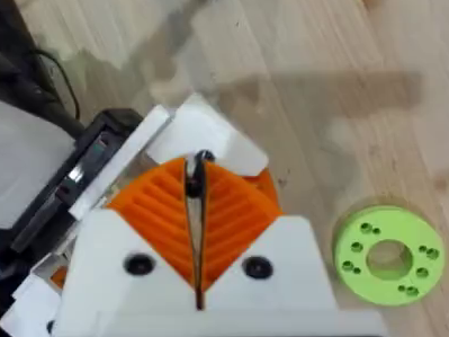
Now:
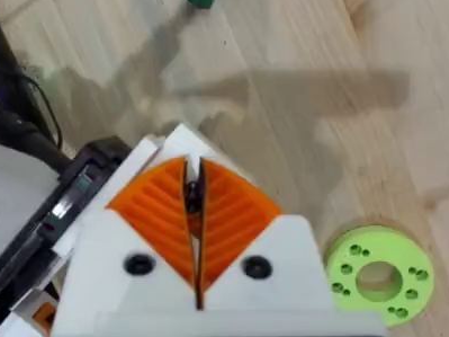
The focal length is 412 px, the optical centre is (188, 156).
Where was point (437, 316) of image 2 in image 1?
[448, 296]
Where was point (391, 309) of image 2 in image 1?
[401, 288]
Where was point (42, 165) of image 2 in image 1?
[59, 131]
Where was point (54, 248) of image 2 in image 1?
[71, 211]
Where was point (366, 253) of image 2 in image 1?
[376, 231]
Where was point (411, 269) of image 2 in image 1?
[421, 248]
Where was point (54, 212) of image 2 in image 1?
[71, 176]
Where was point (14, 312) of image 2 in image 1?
[33, 273]
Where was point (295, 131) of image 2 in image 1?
[306, 111]
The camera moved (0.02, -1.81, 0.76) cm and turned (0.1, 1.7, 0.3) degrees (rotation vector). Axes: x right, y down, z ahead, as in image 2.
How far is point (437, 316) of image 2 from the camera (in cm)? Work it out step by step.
In image 1: (448, 296)
Lens distortion: small
With the camera's turn undone = (448, 296) rotated by (-0.1, -1.7, -0.3) degrees = (432, 293)
Disparity in y = 293 - 316 = -23 px
Pixels from centre = 293 - 156 = 137 px
Depth = (focal length * move down - pixels from centre * move ahead) / disparity = (412 * (-1.81) - 137 * 0.76) / (-23) = (-745.72 - 104.12) / (-23) = -849.84 / (-23) = 36.9 cm
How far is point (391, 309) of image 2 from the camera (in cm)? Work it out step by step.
In image 1: (401, 288)
Lens distortion: small
With the camera's turn undone = (401, 288) rotated by (-0.1, -1.7, -0.3) degrees = (387, 286)
Disparity in y = 286 - 309 = -23 px
Pixels from centre = 286 - 156 = 130 px
Depth = (focal length * move down - pixels from centre * move ahead) / disparity = (412 * (-1.81) - 130 * 0.76) / (-23) = (-745.72 - 98.8) / (-23) = -844.52 / (-23) = 36.7 cm
